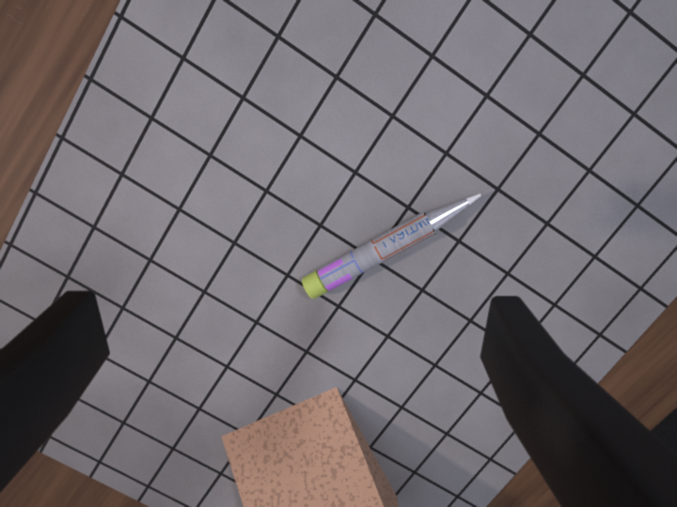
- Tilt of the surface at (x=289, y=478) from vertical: 60°
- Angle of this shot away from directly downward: 16°
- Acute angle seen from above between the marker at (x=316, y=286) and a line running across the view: 30°
